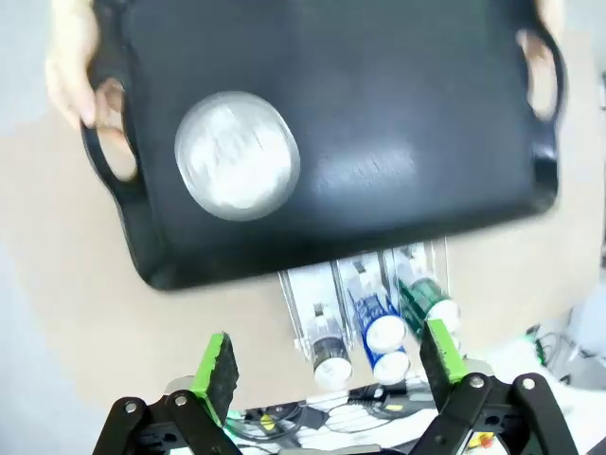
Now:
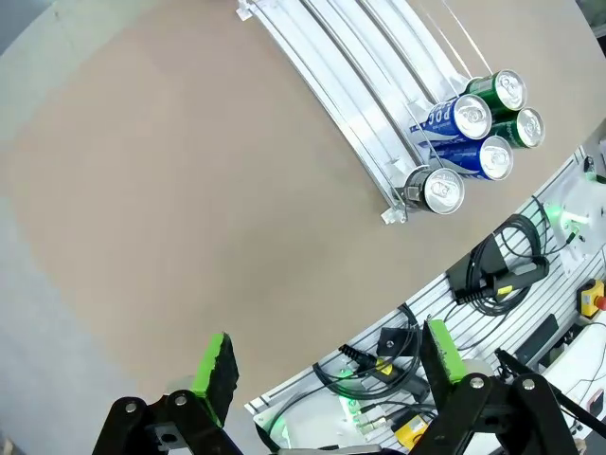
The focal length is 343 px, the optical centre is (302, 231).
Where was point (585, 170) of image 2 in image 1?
[527, 332]
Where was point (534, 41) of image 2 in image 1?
[530, 226]
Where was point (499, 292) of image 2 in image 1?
[387, 407]
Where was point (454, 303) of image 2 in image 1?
[344, 400]
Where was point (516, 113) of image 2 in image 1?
hidden
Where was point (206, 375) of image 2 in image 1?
on the gripper
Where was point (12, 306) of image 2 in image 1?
out of view
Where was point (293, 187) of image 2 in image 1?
[227, 295]
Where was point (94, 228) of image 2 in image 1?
[58, 256]
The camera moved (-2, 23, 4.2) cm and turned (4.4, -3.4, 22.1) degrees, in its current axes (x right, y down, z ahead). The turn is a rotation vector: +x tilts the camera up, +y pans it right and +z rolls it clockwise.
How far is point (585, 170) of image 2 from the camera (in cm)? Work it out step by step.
Same point in image 1: (527, 332)
Lens distortion: too large to triangulate
Depth by eye: about 67.0 cm
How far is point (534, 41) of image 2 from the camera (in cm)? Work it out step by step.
Same point in image 1: (530, 226)
Lens distortion: too large to triangulate
Depth by eye: about 47.2 cm
